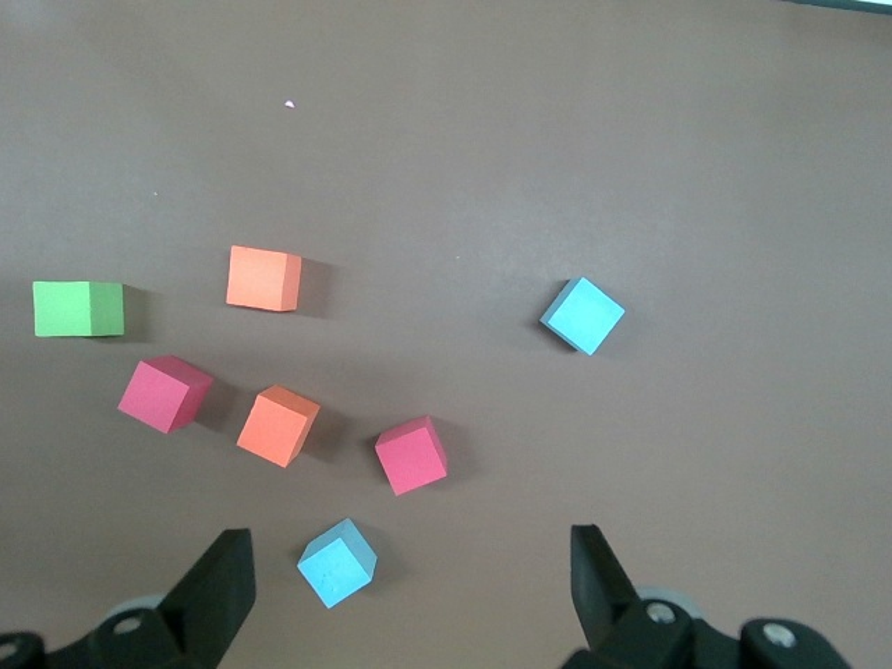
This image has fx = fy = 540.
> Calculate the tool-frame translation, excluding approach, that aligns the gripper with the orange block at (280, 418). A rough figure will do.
Left by 7 in, then down by 3 in
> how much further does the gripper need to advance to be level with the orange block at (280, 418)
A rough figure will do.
Roughly 16 in
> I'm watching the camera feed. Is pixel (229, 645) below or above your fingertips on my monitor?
Below
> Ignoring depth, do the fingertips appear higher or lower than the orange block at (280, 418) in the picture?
Lower
